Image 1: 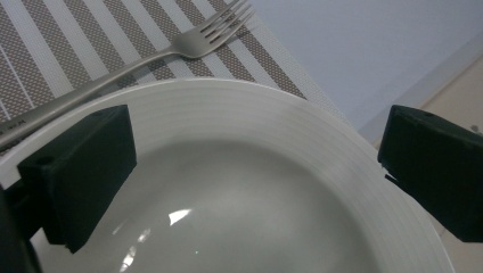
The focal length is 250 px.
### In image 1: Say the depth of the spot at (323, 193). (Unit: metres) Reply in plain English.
In camera coordinates, the spot at (323, 193) has a depth of 0.129 m.

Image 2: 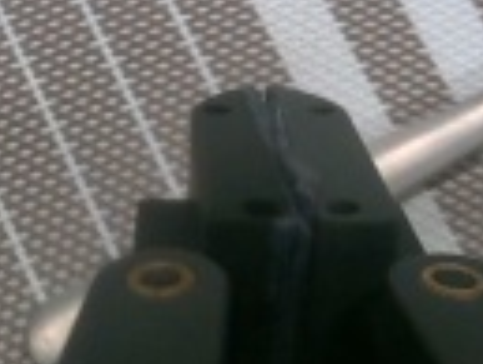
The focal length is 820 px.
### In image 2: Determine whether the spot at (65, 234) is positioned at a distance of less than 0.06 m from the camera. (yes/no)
no

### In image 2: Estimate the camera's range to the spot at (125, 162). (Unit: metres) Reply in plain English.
In camera coordinates, the spot at (125, 162) has a depth of 0.125 m.

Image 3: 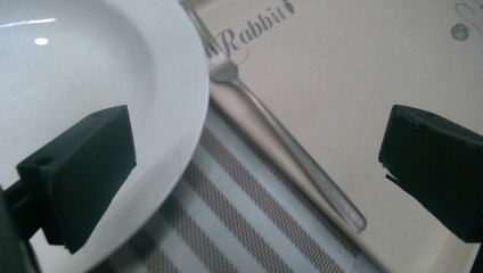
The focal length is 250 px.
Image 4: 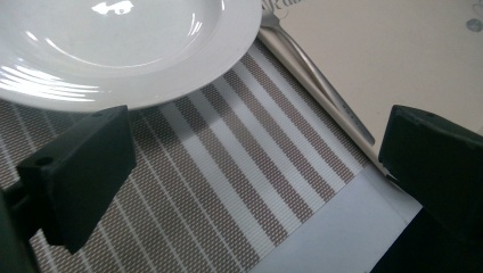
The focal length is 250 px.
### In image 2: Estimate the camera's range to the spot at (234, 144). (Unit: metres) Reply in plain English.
The depth of the spot at (234, 144) is 0.100 m.

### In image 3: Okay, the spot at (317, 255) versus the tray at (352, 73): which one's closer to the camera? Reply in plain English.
The spot at (317, 255) and the tray at (352, 73) differ in depth, and the closer of them is the spot at (317, 255).

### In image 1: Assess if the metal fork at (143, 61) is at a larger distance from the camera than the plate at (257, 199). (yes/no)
yes

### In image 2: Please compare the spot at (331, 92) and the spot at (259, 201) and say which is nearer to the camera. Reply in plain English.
In the comparison between the spot at (331, 92) and the spot at (259, 201), the closer to the camera is the spot at (259, 201).

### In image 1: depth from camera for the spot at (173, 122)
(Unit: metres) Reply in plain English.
In camera coordinates, the spot at (173, 122) has a depth of 0.119 m.

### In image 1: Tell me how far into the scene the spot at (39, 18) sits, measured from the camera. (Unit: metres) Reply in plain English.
The camera's distance to the spot at (39, 18) comes out to 0.161 m.

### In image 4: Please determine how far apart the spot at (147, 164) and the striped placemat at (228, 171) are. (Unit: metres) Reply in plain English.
The direct distance between the spot at (147, 164) and the striped placemat at (228, 171) works out to 0.052 m.

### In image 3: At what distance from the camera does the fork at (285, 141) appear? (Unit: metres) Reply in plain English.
The fork at (285, 141) has a depth from the camera of 0.172 m.

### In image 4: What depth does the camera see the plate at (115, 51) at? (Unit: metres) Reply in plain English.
The plate at (115, 51) appears at a camera distance of 0.182 m.

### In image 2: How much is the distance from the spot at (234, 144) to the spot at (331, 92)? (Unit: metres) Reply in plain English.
The spot at (234, 144) and the spot at (331, 92) are 0.036 m apart.

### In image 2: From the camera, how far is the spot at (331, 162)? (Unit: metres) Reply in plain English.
From the look of it, the spot at (331, 162) is 0.096 m from the camera.

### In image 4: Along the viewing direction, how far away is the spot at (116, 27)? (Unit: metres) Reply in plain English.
The distance from the camera to the spot at (116, 27) is 0.191 m.

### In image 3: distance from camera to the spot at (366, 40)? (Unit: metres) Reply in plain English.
The spot at (366, 40) sits 0.227 m from the camera.

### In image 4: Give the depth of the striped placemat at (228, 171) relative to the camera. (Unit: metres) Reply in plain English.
From the look of it, the striped placemat at (228, 171) is 0.164 m from the camera.

